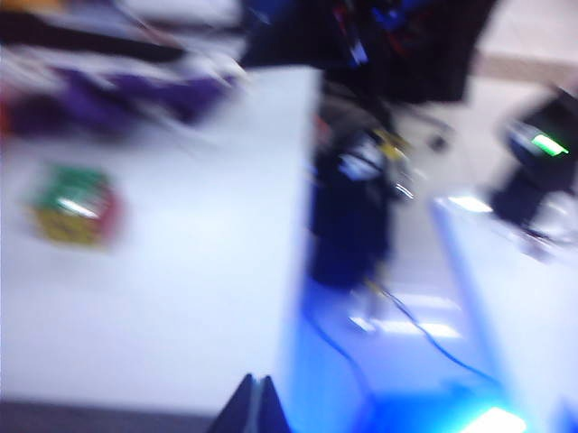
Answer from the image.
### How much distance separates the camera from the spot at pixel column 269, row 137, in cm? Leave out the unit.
54.2

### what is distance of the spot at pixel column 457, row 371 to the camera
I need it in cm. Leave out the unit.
121.9

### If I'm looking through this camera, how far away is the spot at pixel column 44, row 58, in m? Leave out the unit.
0.457

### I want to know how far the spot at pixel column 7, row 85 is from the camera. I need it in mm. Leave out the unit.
464

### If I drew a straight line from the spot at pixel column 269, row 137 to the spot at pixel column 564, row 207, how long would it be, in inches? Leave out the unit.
14.9

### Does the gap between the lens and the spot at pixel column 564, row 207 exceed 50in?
No

